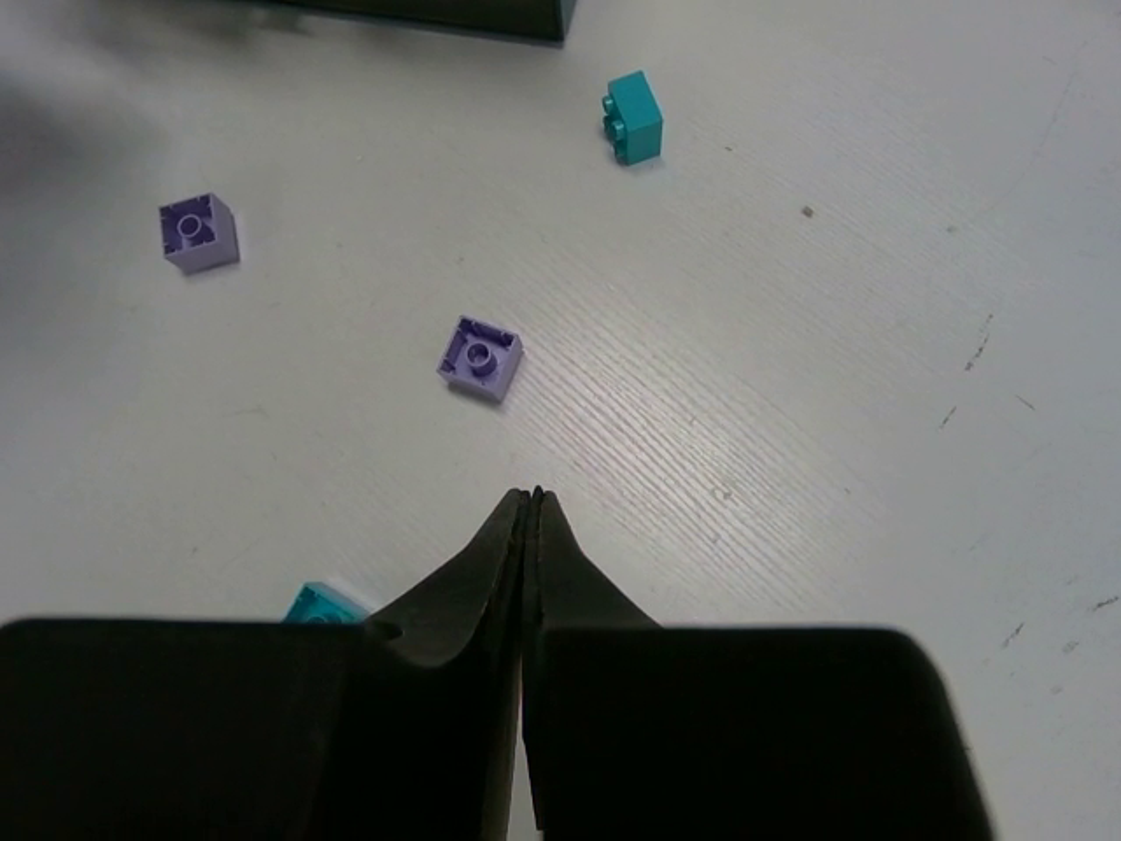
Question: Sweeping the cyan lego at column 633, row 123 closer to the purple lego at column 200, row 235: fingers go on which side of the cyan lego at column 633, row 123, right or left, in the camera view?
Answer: right

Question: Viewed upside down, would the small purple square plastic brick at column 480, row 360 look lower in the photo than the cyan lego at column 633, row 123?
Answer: no

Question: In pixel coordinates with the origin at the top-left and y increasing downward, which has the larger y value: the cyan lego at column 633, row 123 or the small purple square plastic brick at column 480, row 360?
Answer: the small purple square plastic brick

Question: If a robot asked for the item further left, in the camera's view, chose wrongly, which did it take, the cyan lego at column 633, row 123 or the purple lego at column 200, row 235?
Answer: the cyan lego

